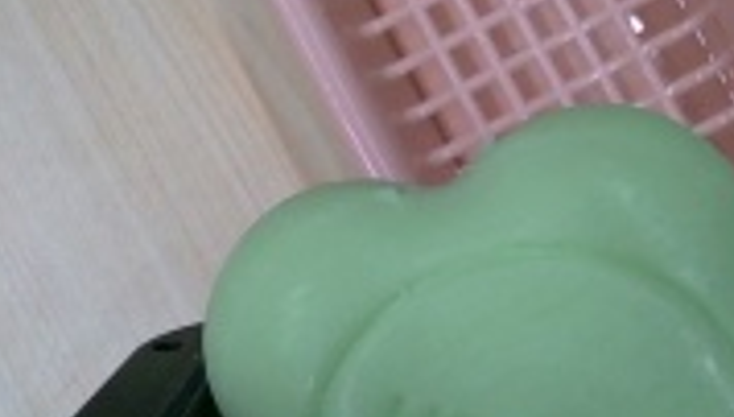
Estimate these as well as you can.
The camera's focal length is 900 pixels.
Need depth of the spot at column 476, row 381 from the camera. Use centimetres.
Its depth is about 6.7cm.
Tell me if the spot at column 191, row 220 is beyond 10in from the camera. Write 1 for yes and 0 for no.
0
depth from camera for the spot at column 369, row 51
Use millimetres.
Maybe 182mm.
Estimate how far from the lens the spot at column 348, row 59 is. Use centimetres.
It's 17.1cm away.
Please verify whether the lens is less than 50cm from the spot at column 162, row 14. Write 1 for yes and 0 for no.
1
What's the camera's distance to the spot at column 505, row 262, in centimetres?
The camera is 6.9cm from the spot at column 505, row 262.
